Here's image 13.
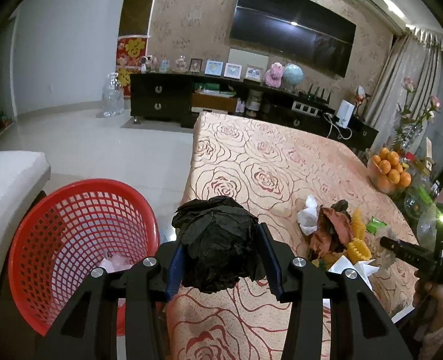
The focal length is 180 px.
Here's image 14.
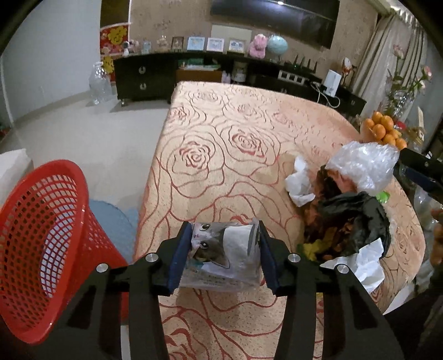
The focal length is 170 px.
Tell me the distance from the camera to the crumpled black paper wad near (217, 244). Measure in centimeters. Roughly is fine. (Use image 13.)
10 centimetres
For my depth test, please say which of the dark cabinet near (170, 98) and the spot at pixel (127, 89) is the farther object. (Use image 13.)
The spot at pixel (127, 89)
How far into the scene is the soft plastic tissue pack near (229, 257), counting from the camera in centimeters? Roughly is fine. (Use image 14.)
11 centimetres
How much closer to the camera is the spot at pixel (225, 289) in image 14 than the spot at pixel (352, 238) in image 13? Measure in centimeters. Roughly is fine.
8 centimetres
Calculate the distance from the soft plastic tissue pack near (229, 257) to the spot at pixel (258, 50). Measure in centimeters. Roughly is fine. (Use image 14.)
141 centimetres
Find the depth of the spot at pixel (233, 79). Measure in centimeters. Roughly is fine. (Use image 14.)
130 centimetres
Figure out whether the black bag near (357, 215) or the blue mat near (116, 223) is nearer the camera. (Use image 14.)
The black bag
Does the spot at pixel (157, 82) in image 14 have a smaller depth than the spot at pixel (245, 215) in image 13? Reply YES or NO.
NO
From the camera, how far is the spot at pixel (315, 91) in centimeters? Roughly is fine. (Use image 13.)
143 centimetres
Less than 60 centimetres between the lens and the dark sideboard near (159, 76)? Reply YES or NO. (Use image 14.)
NO
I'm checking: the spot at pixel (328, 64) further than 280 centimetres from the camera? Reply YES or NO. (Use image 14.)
NO
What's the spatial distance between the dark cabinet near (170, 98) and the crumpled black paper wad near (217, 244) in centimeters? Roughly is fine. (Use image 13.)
139 centimetres
